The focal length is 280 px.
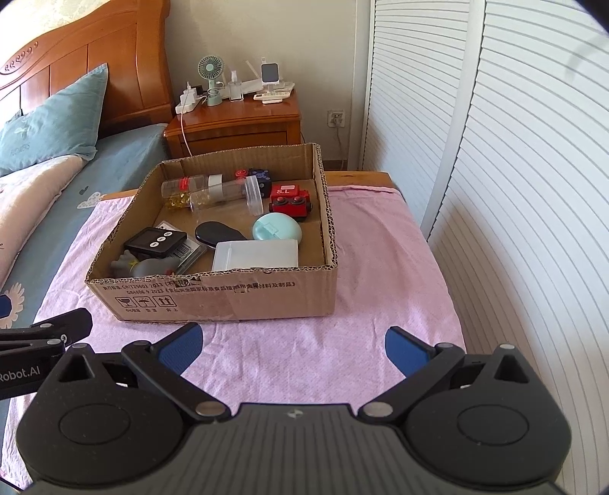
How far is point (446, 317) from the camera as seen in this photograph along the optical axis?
0.900ft

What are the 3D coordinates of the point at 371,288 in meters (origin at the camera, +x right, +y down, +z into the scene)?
(0.084, 0.031, 0.308)

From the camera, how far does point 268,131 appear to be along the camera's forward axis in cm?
88.3

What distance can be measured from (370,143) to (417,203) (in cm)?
52.8

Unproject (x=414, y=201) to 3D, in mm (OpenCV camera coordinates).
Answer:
(375, -187, 827)

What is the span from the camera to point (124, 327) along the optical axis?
0.282m

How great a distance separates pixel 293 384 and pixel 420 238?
252mm

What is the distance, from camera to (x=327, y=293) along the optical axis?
0.250m

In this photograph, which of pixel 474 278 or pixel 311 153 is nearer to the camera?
pixel 311 153

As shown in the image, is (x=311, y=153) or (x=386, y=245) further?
(x=311, y=153)

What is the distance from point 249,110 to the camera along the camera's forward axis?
0.882 meters

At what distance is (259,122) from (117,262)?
74.1 centimetres

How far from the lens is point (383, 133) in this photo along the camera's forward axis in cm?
101.9

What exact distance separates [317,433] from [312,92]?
135.6 cm

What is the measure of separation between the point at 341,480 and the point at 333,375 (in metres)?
0.221

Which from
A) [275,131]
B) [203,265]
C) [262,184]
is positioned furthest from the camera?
[275,131]

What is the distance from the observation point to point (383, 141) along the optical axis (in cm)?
102.5

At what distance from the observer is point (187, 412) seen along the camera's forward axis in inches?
2.13

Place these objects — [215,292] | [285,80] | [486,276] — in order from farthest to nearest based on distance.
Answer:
[285,80] → [486,276] → [215,292]

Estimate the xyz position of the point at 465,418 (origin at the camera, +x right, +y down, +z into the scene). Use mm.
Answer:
(37, 34, 47)

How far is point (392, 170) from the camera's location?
0.986m

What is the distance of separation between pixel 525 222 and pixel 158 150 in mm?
1028

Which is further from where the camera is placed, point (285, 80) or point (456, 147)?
point (285, 80)
